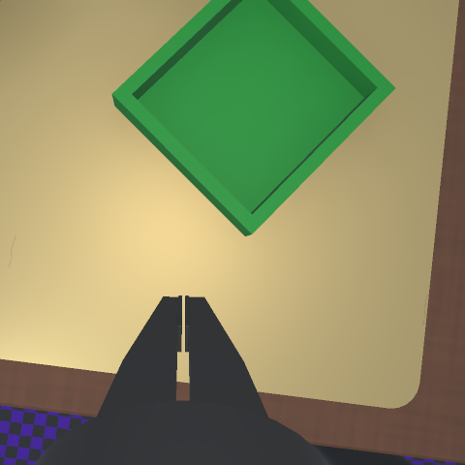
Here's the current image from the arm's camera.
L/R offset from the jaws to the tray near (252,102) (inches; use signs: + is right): 1.5
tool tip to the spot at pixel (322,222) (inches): 5.1
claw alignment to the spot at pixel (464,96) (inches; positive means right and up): (6.4, 2.0)
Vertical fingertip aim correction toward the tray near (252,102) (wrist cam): up
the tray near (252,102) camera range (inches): 11.0
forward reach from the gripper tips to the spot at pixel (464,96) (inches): 5.7
